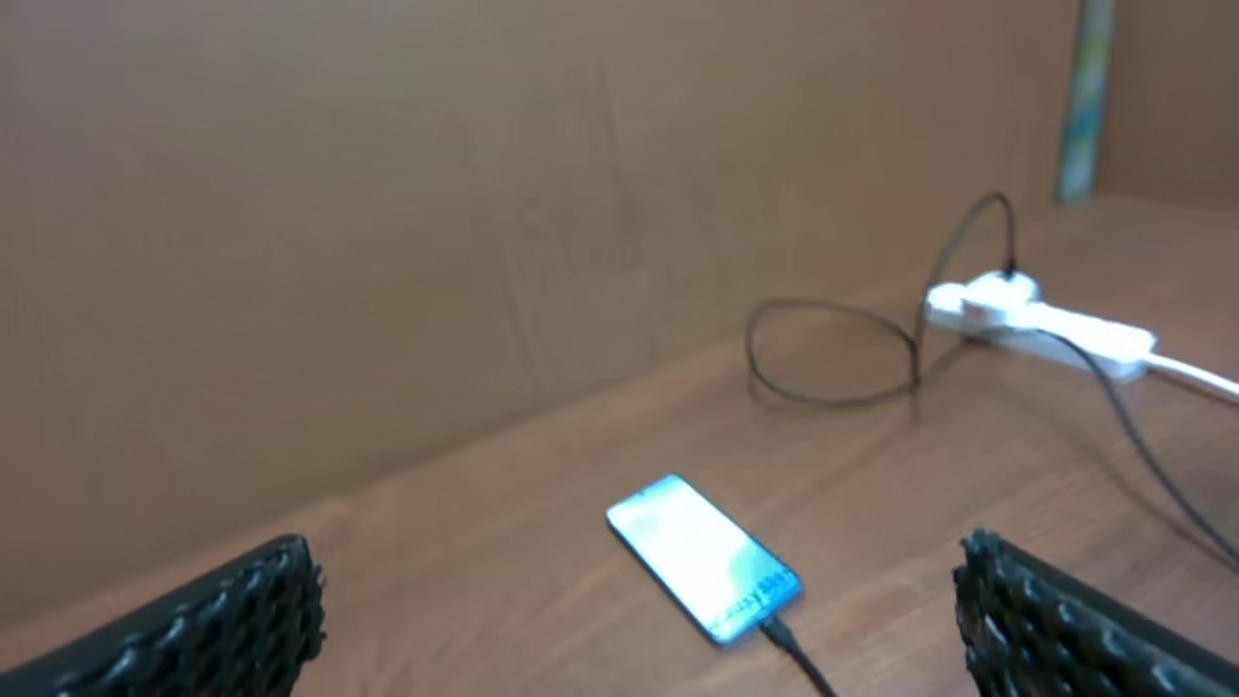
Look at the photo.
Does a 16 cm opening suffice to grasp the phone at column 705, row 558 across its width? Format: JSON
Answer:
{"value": true}
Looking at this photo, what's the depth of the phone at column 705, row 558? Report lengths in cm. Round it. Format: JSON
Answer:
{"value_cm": 46}
